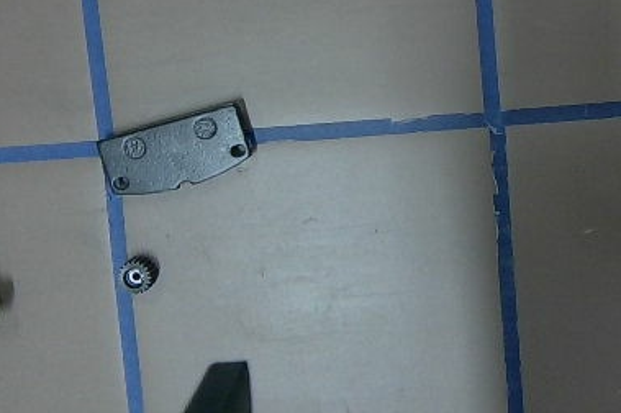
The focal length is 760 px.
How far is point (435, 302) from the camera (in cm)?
47.0
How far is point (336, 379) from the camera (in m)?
0.476
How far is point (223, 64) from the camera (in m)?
0.460
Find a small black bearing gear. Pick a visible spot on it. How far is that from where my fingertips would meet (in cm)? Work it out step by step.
Where the fingertips would meet: pixel (477, 373), depth ≈ 16.0 cm
Small black bearing gear: pixel (140, 271), depth ≈ 46.3 cm
Ahead = object depth - fingertip depth = 46.3 - 16.0 = 30.3 cm
Right of the fingertips ≈ -18.4 cm
Down from the fingertips ≈ 4.8 cm
Straight-line distance = √(ahead² + right² + down²) = √(30.3² + (-18.4)² + 4.8²) = 35.8 cm
